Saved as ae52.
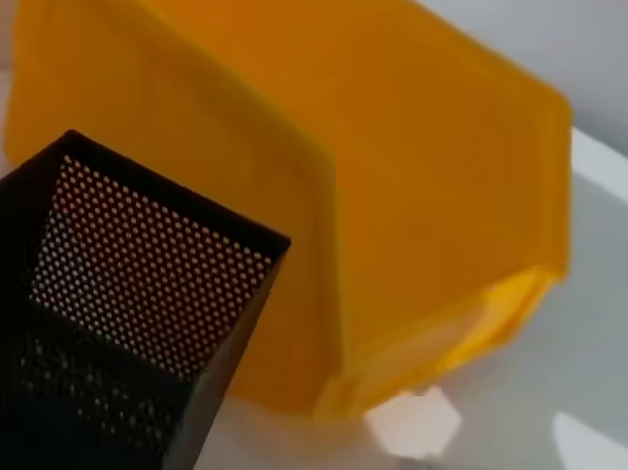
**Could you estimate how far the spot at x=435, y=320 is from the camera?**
349 millimetres

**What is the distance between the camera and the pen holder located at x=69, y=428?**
230 millimetres

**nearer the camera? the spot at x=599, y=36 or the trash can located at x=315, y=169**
the trash can located at x=315, y=169

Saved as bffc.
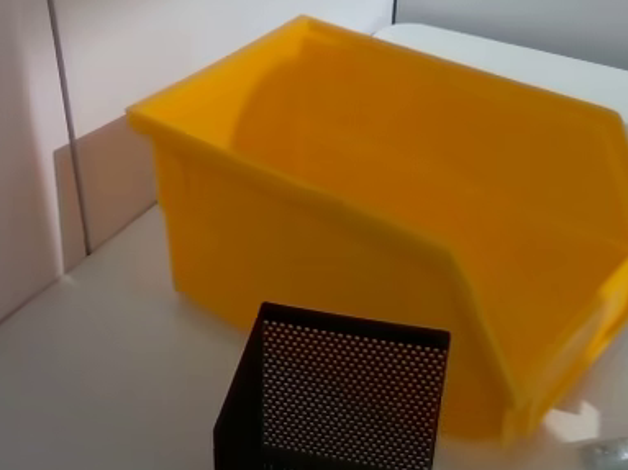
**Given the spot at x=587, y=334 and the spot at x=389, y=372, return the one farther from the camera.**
the spot at x=587, y=334

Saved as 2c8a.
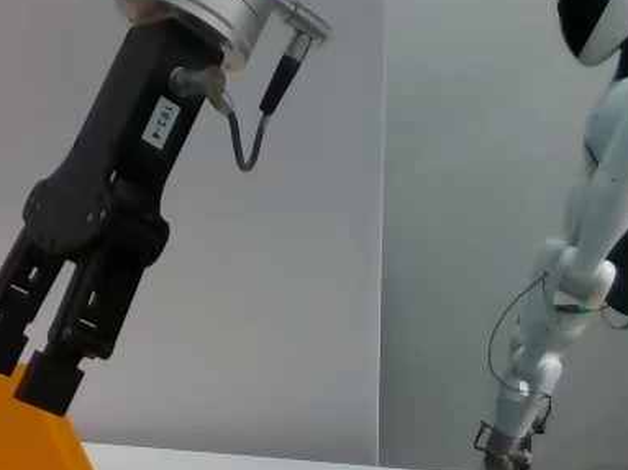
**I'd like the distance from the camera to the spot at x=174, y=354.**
829 millimetres

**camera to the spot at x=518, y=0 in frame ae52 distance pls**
720 millimetres

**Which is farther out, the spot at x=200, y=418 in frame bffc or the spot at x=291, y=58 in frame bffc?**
the spot at x=291, y=58 in frame bffc

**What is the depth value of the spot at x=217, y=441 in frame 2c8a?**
827 millimetres

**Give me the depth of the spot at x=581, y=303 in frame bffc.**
494 millimetres

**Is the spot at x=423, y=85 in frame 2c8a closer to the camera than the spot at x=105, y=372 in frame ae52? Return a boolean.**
false

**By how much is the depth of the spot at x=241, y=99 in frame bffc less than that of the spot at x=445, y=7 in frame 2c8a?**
2154 millimetres

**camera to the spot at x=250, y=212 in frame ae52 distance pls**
327 millimetres

